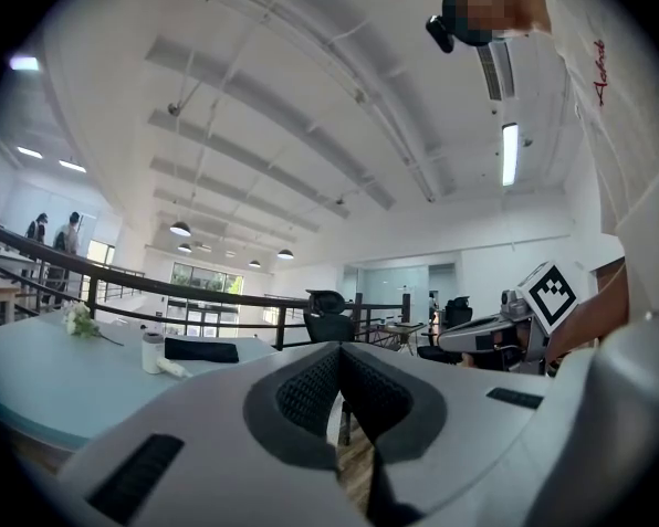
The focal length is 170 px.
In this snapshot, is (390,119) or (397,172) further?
(397,172)

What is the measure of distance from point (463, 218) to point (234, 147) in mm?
5125

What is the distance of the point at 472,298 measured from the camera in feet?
8.589

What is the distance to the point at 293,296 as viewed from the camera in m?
6.332

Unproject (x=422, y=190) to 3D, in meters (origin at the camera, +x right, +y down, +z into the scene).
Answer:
(2.000, -1.573, 3.096)

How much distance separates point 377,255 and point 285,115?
145.23 inches

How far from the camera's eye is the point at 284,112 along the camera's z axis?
2031 millimetres

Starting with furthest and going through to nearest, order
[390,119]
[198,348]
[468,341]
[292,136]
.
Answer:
[292,136], [390,119], [198,348], [468,341]

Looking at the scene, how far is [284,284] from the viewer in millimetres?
6848

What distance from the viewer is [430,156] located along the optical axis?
226.7cm

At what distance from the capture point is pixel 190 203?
13.891 ft

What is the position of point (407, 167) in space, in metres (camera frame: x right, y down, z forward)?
(1.359, -1.697, 2.499)

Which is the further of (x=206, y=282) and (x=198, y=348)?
(x=206, y=282)

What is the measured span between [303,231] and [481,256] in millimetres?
5698

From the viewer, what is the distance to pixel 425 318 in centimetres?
455.6

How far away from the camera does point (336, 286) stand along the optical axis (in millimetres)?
5109

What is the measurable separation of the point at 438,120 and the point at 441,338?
3027 millimetres

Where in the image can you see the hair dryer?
(159, 357)
